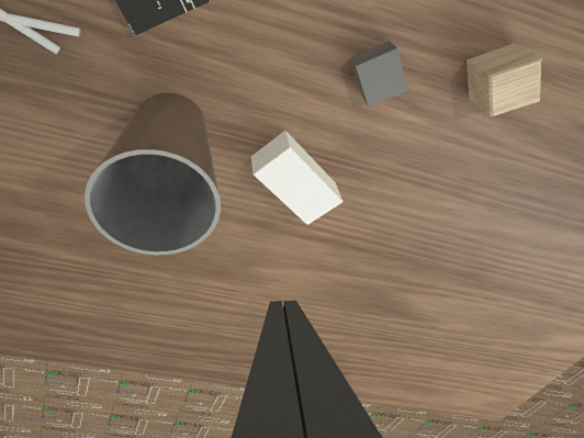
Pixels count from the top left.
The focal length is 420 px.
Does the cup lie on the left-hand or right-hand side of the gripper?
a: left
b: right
a: left
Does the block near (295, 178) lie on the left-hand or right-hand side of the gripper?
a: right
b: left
a: right
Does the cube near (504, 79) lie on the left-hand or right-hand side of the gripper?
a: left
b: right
b: right
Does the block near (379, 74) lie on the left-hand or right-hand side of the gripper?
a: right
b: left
a: right
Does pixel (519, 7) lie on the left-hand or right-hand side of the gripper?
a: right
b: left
a: right
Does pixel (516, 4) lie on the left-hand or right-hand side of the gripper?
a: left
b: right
b: right
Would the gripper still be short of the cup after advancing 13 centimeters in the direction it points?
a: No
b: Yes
b: Yes
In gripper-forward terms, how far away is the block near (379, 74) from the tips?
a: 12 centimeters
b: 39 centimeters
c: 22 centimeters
c: 22 centimeters
